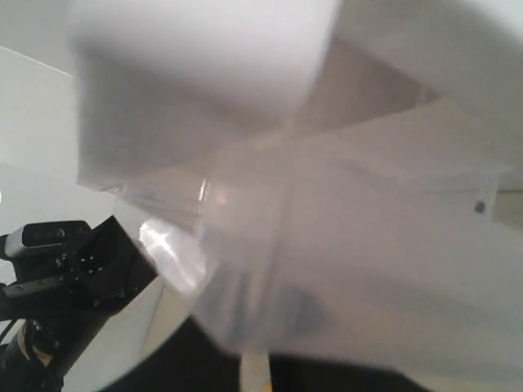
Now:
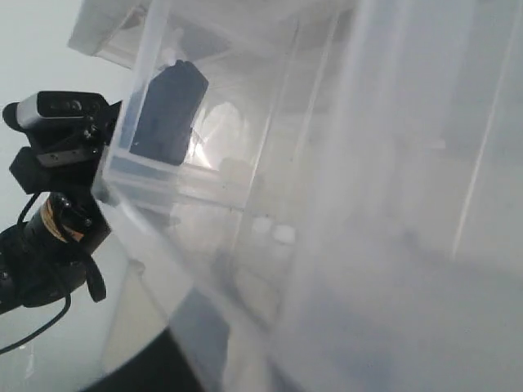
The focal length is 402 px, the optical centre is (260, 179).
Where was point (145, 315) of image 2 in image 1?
out of view
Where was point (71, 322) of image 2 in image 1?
out of view
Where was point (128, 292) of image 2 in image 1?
hidden
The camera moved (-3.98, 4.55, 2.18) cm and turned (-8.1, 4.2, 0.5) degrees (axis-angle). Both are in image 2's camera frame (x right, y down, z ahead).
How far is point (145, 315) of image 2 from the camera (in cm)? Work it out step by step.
Same point in image 1: out of view, so can't triangulate
Depth by eye ≈ 71.7 cm
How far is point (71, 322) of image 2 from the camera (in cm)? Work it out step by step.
Same point in image 1: out of view, so can't triangulate
Depth by eye ≈ 83.2 cm
